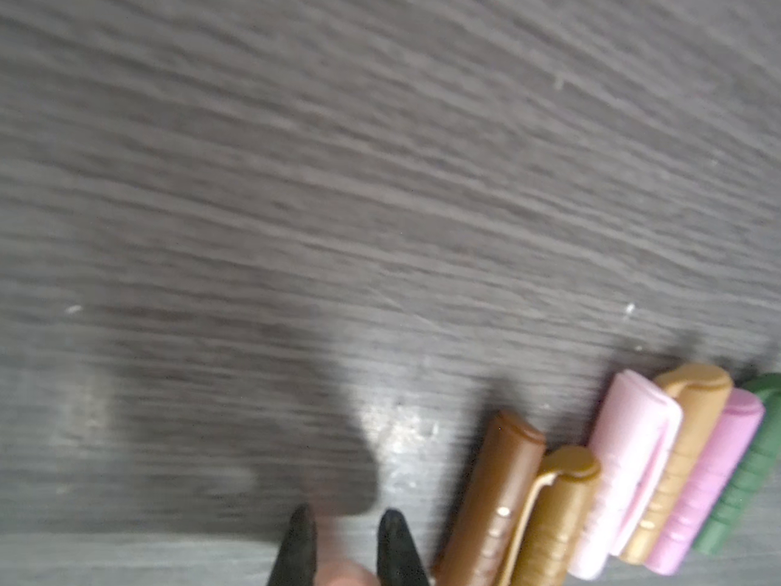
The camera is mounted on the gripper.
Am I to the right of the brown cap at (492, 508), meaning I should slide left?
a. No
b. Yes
a
